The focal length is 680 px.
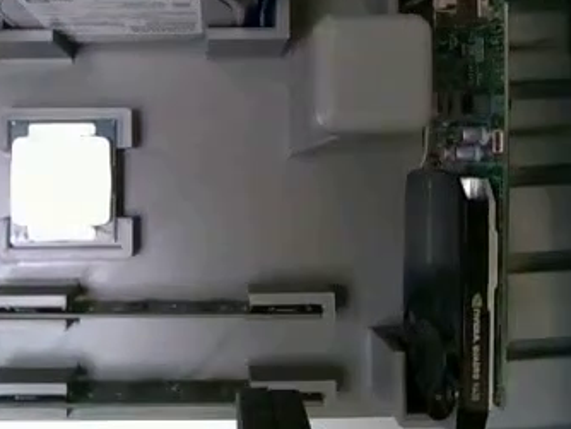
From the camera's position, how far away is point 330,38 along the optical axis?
0.532ft

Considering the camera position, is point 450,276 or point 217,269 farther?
point 217,269

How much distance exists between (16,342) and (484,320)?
0.194m

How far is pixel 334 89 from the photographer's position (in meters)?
0.163

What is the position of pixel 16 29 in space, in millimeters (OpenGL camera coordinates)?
(-106, 72, -250)

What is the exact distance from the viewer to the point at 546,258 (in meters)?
0.326

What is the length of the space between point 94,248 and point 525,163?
20.1cm

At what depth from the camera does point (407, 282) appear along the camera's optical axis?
0.280 meters

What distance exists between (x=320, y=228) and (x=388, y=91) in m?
0.144

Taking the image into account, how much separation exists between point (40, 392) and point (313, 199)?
0.141m

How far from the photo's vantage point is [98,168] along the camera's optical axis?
0.279m

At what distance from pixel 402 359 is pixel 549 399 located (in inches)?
3.80

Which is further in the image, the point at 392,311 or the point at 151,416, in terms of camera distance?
the point at 392,311

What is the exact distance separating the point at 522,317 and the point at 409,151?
0.310 ft

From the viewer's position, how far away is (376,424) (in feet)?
1.044

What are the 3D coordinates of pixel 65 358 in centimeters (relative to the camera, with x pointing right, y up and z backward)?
(-9.7, -6.3, -29.4)

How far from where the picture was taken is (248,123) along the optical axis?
0.298 m

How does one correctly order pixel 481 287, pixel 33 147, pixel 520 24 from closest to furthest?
pixel 481 287 → pixel 33 147 → pixel 520 24

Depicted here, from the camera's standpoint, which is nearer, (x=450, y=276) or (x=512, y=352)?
(x=450, y=276)

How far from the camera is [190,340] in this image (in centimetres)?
29.9

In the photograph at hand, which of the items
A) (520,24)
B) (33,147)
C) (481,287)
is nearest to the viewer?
(481,287)

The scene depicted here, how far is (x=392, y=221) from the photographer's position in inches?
12.05

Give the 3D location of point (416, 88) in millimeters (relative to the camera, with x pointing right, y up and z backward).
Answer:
(31, 31, -164)
